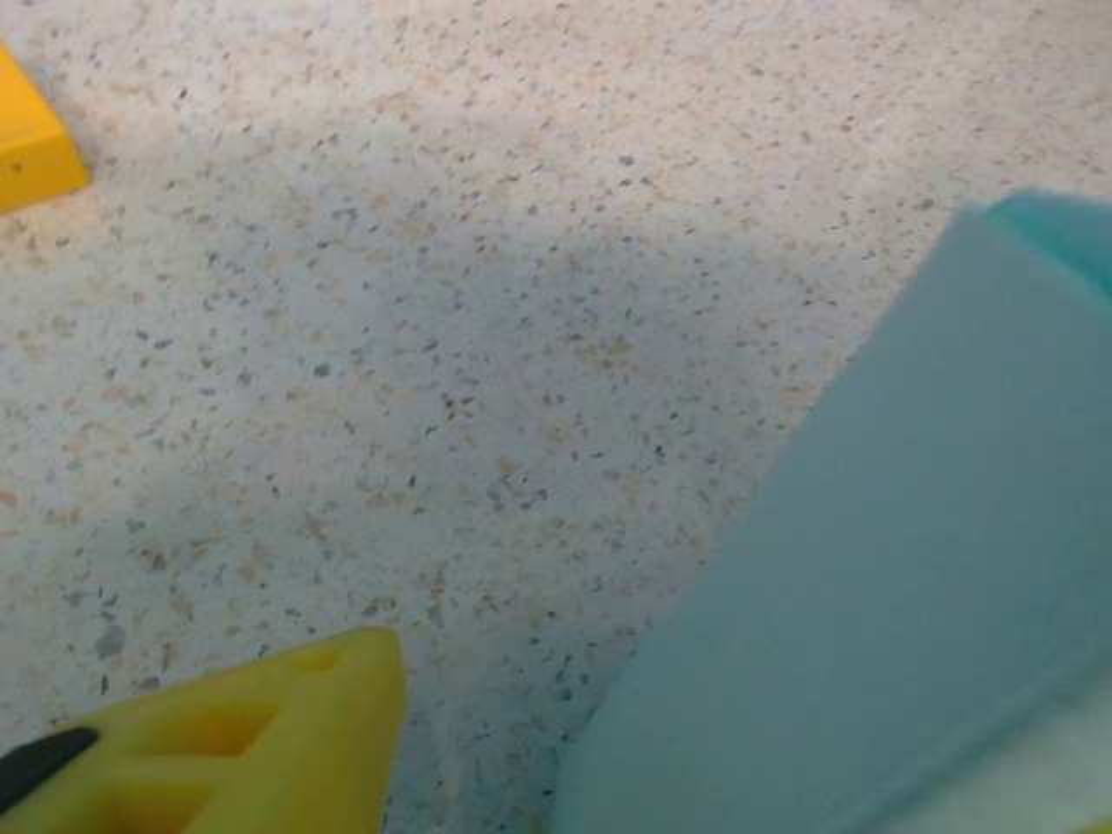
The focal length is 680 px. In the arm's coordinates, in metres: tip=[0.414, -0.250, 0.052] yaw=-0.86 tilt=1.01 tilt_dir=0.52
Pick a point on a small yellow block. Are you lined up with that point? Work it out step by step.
Small yellow block: at (40, 164)
Spot straight below the gripper: (507, 696)
Gap right in the image ≈ -0.105 m
Gap up in the image ≈ 0.097 m
Image right, in the arm's axes = (cos(yaw), sin(yaw)) = (cos(-0.86), sin(-0.86)) = (0.652, -0.758)
Image up, in the arm's axes = (-sin(yaw), cos(yaw)) = (0.758, 0.652)
Move = gap right × image right + gap up × image up = -0.105 × (0.652, -0.758) + 0.097 × (0.758, 0.652) = (0.005, 0.143) m
New position = tip + move = (0.414, -0.250) + (0.005, 0.143) = (0.419, -0.107) m
Length of the move = √(0.005² + 0.143²) = 0.143 m
Lined up (within 0.02 m)? 0.143 ≥ 0.02, so no
